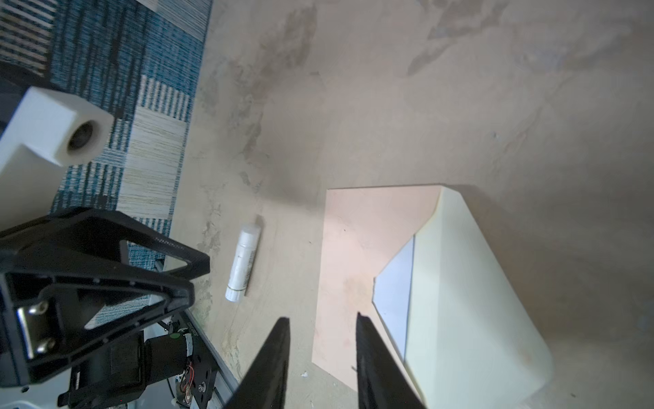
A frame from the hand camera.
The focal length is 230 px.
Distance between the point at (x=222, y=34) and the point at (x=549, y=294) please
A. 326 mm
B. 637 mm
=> B
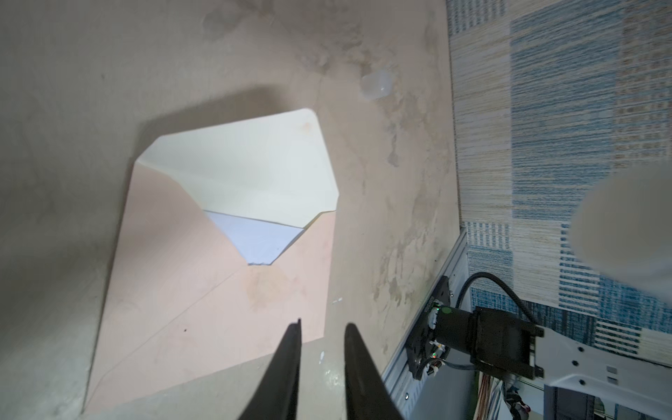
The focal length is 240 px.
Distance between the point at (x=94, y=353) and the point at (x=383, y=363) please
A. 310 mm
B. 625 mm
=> A
